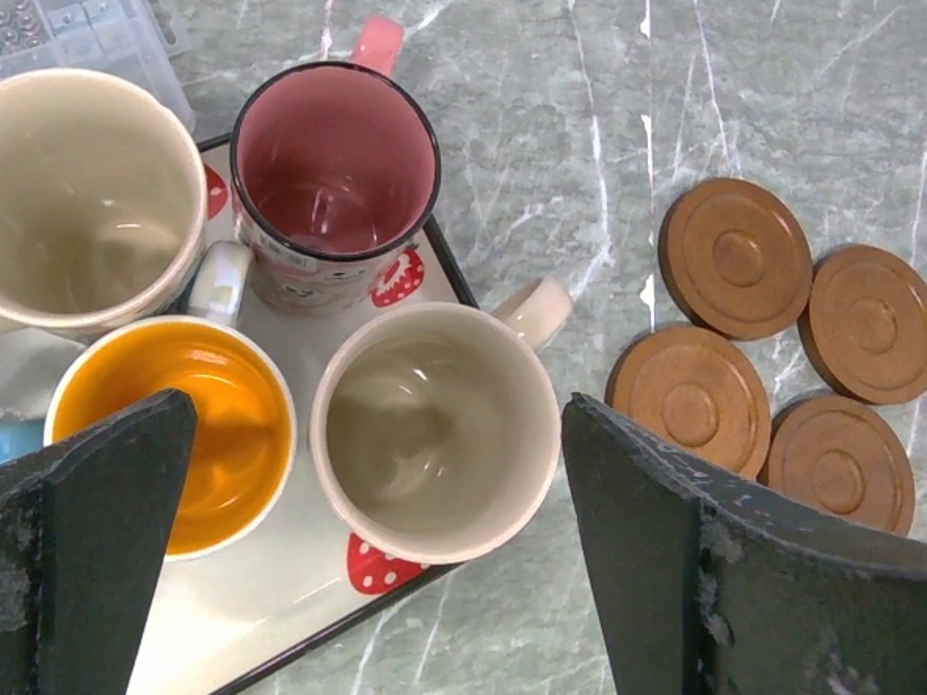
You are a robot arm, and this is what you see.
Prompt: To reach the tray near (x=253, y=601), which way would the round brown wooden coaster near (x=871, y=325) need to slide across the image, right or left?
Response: left

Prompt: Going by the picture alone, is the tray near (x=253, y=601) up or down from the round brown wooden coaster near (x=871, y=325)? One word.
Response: down

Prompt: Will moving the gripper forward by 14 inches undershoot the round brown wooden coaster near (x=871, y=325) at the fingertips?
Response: No.

